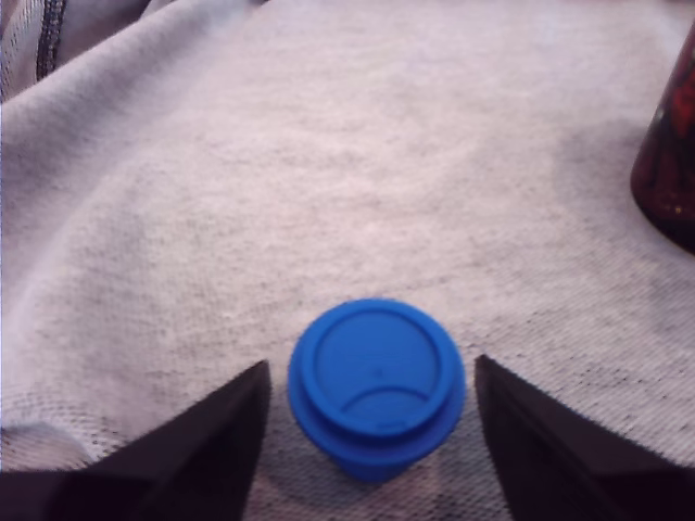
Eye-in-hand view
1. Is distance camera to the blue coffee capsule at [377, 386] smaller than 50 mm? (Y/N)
N.
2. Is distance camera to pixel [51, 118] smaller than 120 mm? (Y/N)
N.
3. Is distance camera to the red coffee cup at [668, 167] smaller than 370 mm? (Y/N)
Y.
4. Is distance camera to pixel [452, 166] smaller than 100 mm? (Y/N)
N.
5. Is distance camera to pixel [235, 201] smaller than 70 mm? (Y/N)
N.
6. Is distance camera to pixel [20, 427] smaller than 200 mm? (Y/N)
Y.
